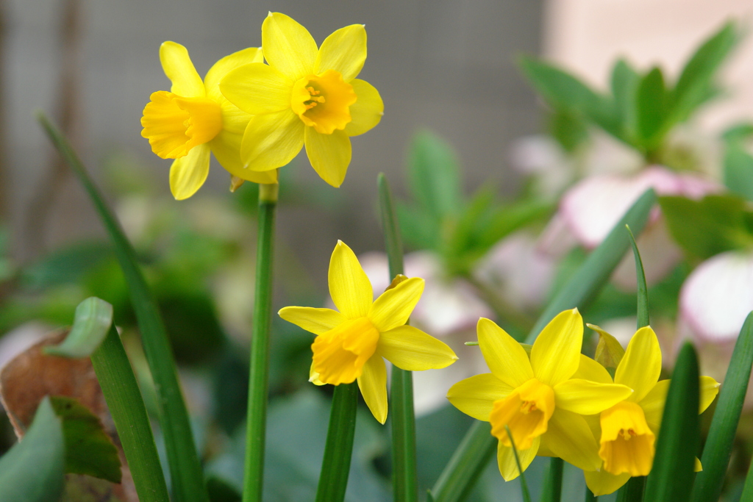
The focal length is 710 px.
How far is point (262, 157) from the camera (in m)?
0.251
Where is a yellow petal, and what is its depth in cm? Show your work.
Pixel: (589, 396)
Edges: (554, 396), (632, 393)
Span in the image = √((632 − 554)² + (396 − 393)²) = 78 px
Real span ≈ 2.5 cm
Depth = focal length × real span ÷ span in the image = 710 × 2.5 ÷ 78 = 22.8 cm
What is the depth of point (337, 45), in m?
0.257
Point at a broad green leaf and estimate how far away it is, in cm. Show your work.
Pixel: (86, 441)
Edges: (59, 396), (114, 482)
Span in the image = √((114 − 59)² + (482 − 396)²) = 102 px
Real span ≈ 4.3 cm
Depth = focal length × real span ÷ span in the image = 710 × 4.3 ÷ 102 = 29.9 cm
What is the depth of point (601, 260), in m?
0.324
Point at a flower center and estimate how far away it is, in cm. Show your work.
Pixel: (179, 123)
Edges: (144, 128), (221, 117)
Span in the image = √((221 − 144)² + (128 − 117)²) = 78 px
Real span ≈ 2.9 cm
Depth = focal length × real span ÷ span in the image = 710 × 2.9 ÷ 78 = 26.4 cm
